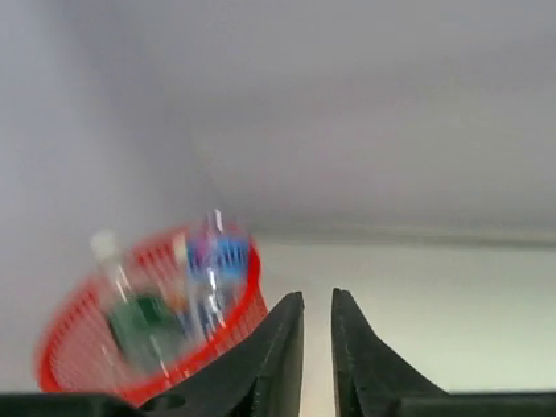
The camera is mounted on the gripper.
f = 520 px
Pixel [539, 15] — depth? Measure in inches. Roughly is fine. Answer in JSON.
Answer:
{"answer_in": 22}
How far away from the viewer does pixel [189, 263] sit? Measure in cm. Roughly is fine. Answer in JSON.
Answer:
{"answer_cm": 55}
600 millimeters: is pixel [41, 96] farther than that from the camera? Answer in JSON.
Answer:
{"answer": true}
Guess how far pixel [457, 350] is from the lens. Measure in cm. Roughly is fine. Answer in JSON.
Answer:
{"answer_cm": 61}
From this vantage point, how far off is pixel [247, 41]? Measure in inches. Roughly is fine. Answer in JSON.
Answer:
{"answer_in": 31}
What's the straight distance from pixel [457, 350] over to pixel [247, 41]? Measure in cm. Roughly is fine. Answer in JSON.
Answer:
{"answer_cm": 53}
